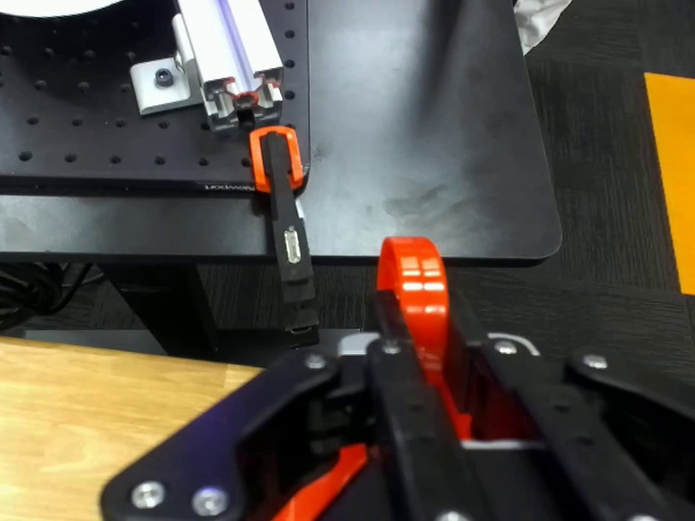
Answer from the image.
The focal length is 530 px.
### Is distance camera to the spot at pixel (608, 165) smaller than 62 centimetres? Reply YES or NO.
NO.

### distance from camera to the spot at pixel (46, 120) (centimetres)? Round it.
I'd say 31 centimetres.

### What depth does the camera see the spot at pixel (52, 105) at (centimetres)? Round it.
31 centimetres.

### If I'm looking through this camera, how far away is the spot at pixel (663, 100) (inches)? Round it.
52 inches.

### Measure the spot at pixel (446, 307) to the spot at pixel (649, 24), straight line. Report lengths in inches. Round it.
~63 inches

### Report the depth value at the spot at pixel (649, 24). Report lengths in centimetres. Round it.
141 centimetres.

